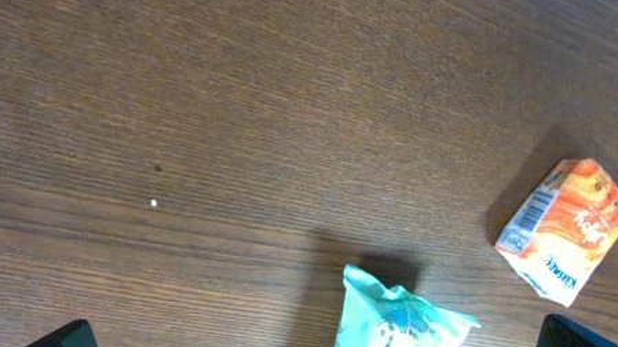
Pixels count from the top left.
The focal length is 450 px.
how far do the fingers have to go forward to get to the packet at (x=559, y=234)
Roughly 14.7 centimeters ahead of the tips.
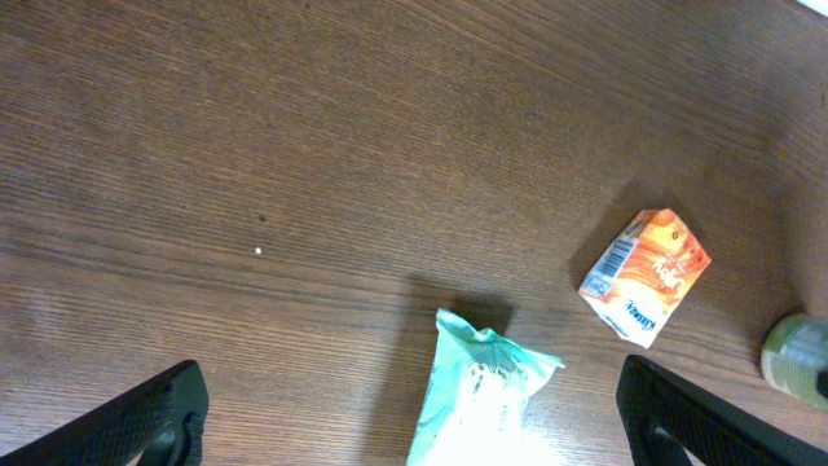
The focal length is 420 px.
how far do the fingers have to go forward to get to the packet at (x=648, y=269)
Roughly 15.1 centimeters ahead of the tips.
